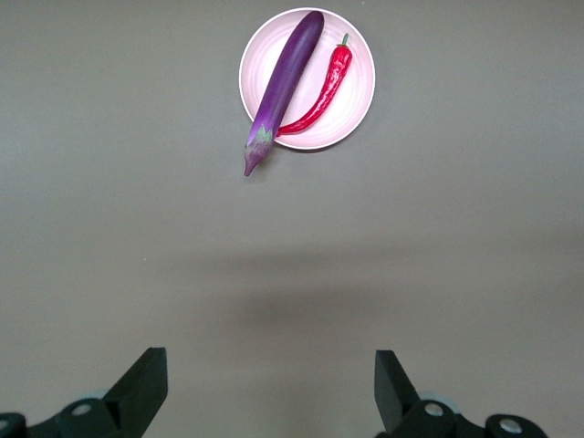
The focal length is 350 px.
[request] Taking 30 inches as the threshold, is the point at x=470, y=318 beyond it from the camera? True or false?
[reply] false
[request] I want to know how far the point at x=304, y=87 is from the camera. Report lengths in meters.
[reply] 0.532 meters
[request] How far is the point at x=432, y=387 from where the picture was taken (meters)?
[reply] 0.586 meters
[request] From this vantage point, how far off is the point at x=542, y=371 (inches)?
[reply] 22.9 inches
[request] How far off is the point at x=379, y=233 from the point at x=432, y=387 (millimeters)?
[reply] 277 millimeters
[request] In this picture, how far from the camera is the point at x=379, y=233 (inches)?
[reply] 22.1 inches
